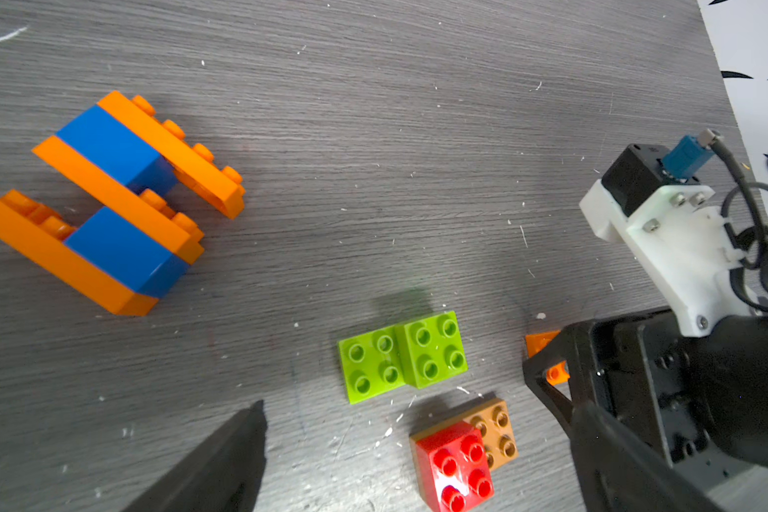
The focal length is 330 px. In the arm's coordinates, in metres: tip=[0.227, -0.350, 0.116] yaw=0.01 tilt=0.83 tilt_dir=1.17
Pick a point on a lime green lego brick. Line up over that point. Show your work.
Lime green lego brick: at (370, 356)
Going straight down, the gripper lands at: (338, 388)
Offset right in the image ≈ 0.014 m
Offset up in the image ≈ 0.017 m
Image right, in the arm's axes = (cos(yaw), sin(yaw)) = (cos(0.01), sin(0.01)) = (1.000, 0.010)
Image up, in the arm's axes = (-sin(yaw), cos(yaw)) = (-0.010, 1.000)
Move = offset right × image right + offset up × image up = 0.014 × (1.000, 0.010) + 0.017 × (-0.010, 1.000) = (0.014, 0.017) m
Goal = tip + move = (0.227, -0.350) + (0.014, 0.017) = (0.241, -0.333) m
Distance to move = √(0.014² + 0.017²) = 0.022 m
Lined up to begin with (within 0.02 m)? 0.022 ≥ 0.02, so no
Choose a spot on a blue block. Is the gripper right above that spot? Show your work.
Blue block: at (109, 242)
Going straight down, the gripper lands at: (338, 388)
Offset right in the image ≈ -0.102 m
Offset up in the image ≈ 0.060 m
Image right, in the arm's axes = (cos(yaw), sin(yaw)) = (cos(0.01), sin(0.01)) = (1.000, 0.010)
Image up, in the arm's axes = (-sin(yaw), cos(yaw)) = (-0.010, 1.000)
Move = offset right × image right + offset up × image up = -0.102 × (1.000, 0.010) + 0.060 × (-0.010, 1.000) = (-0.103, 0.059) m
Goal = tip + move = (0.227, -0.350) + (-0.103, 0.059) = (0.124, -0.291) m
Distance to move = √((-0.103)² + 0.059²) = 0.119 m
Lined up (within 0.02 m)? 0.119 ≥ 0.02, so no
